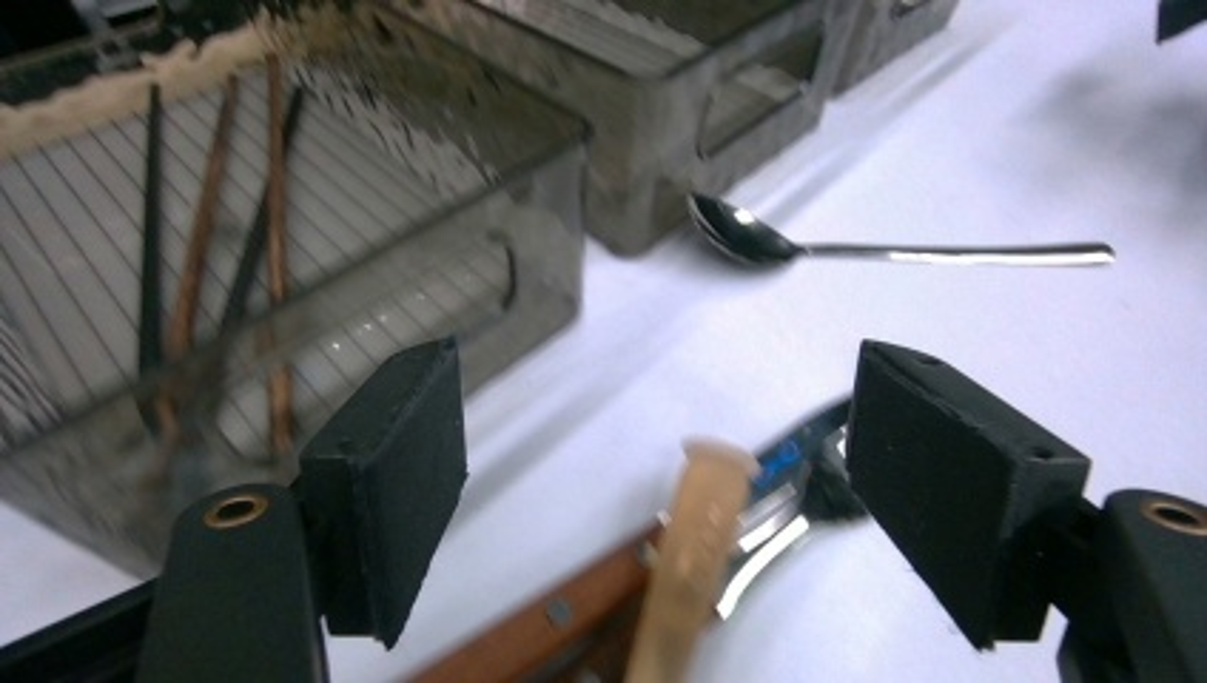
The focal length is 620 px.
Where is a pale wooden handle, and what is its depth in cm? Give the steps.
Position in the image: (715, 485)
Edges: (659, 558), (722, 575)
Apparent size = sqrt((722 - 659)^2 + (575 - 558)^2) = 65 px
Actual size: about 1.6 cm
Distance from the camera = focal length * actual size / apparent size = 620 * 1.6 / 65 = 15.3 cm
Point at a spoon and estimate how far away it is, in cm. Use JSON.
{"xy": [735, 231], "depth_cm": 24.4}
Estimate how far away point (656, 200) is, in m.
0.231
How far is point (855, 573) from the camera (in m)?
0.173
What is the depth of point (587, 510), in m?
0.181
